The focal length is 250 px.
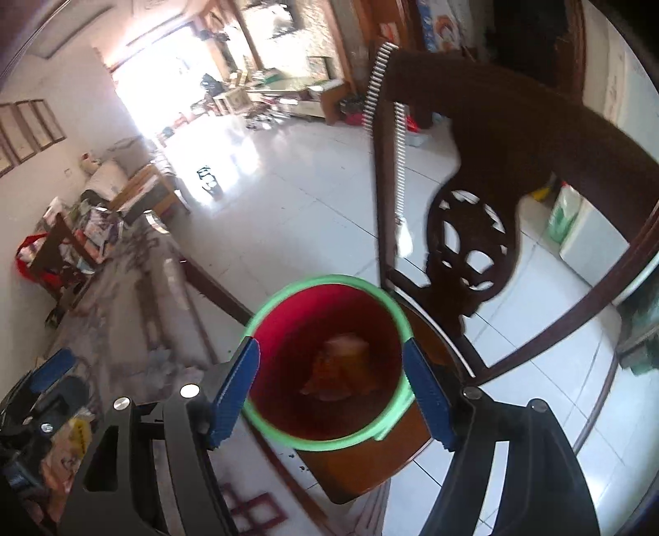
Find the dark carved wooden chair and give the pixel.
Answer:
[474,256]

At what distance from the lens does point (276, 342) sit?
422mm

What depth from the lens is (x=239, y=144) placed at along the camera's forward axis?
256.6 centimetres

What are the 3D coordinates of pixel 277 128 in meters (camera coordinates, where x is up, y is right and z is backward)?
(1.737, -0.613, -2.535)

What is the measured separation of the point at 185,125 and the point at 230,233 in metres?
4.998

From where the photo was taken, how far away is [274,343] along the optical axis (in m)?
0.417

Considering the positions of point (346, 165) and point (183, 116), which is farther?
point (183, 116)

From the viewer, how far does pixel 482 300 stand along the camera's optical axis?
343mm

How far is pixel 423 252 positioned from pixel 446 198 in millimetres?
908

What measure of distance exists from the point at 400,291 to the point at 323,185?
1240 millimetres

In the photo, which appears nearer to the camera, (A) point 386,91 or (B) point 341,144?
(A) point 386,91

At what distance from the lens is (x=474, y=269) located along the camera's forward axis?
0.357 meters

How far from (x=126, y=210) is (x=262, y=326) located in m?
2.181

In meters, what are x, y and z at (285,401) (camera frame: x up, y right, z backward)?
(-0.222, -0.080, -0.411)

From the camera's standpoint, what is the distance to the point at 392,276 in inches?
22.74

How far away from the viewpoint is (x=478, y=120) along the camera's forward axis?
0.676 feet

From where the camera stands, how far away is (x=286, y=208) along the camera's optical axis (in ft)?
5.284

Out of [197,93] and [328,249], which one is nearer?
[328,249]
